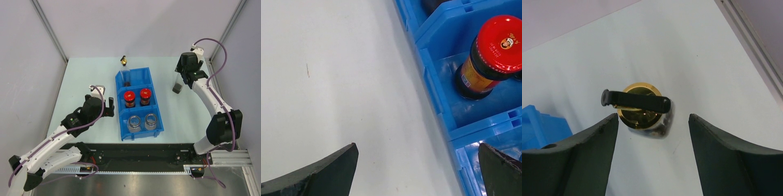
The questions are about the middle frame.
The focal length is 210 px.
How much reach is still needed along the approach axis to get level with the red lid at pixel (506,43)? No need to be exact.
13 cm.

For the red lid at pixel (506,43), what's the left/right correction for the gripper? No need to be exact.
Right: 10 cm.

